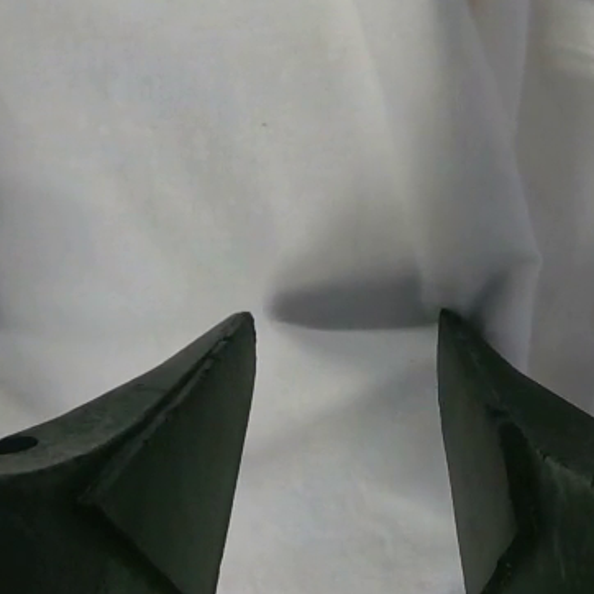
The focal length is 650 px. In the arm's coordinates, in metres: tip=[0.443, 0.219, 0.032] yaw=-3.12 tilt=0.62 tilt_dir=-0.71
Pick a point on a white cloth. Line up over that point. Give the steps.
White cloth: pixel (178, 95)
Where the gripper would land: (352, 321)
Offset right in the picture ≈ -0.044 m
Offset up in the picture ≈ 0.049 m
Picture right, in the arm's axes = (cos(yaw), sin(yaw)) = (cos(-3.12), sin(-3.12)) = (-1.000, -0.022)
Picture up, in the arm's axes = (-sin(yaw), cos(yaw)) = (0.022, -1.000)
Move = offset right × picture right + offset up × picture up = -0.044 × (-1.000, -0.022) + 0.049 × (0.022, -1.000) = (0.045, -0.048) m
Goal = tip + move = (0.443, 0.219) + (0.045, -0.048) = (0.488, 0.171) m
Length of the move = √(0.045² + (-0.048)²) = 0.066 m
Lined up before the move (within 0.02 m)? 0.066 ≥ 0.02, so no
